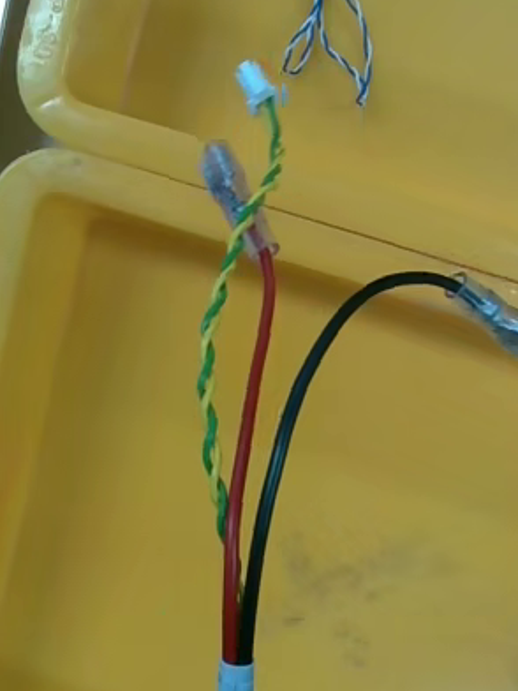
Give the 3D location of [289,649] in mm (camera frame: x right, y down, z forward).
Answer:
(15, 147, 327)

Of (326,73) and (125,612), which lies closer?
(326,73)

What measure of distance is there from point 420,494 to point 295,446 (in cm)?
6.1

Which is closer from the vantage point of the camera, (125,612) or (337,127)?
(337,127)

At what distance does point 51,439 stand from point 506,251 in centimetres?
20.8

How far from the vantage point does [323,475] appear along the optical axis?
315 mm

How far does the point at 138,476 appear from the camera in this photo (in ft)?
1.040

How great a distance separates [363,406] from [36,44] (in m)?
0.191

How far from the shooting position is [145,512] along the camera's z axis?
0.319 m

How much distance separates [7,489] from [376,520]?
0.168 meters

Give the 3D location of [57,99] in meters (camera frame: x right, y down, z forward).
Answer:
(-0.067, -0.081, 0.232)

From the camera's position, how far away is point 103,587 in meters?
0.325

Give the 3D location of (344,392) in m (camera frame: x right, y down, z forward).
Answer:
(0.038, 0.021, 0.310)

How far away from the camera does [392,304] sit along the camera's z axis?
0.997 feet

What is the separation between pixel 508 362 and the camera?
0.307m

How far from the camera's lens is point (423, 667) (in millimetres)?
327

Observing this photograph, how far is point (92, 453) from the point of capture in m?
0.316

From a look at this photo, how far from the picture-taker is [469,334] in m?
0.306

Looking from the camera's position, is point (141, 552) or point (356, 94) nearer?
point (356, 94)

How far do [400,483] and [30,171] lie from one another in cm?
20.3

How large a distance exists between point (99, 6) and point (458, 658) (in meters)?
0.317
